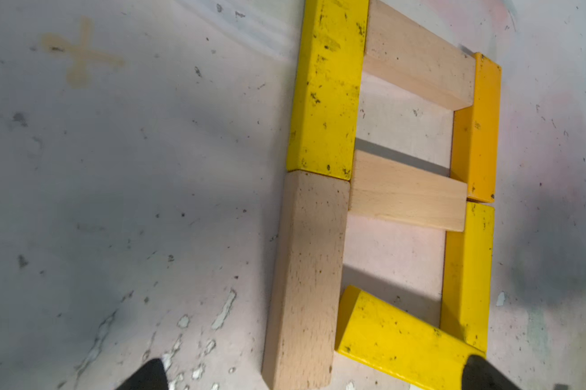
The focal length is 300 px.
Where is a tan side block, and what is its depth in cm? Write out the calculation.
Pixel: (313, 220)
Edge pixels: (273, 280), (340, 287)
Apparent size = sqrt((340 - 273)^2 + (287 - 280)^2) = 67 px
Real size ≈ 3.1 cm
Distance from the camera = focal length * real size / apparent size = 300 * 3.1 / 67 = 13.9 cm
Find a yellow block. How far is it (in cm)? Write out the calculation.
Pixel: (322, 135)
Edge pixels: (297, 70), (360, 76)
Apparent size = sqrt((360 - 297)^2 + (76 - 70)^2) = 63 px
Real size ≈ 3.2 cm
Distance from the camera = focal length * real size / apparent size = 300 * 3.2 / 63 = 15.2 cm
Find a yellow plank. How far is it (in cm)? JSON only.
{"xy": [465, 302], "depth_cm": 18.6}
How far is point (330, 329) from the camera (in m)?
0.14
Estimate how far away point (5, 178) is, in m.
0.10
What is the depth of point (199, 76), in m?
0.13
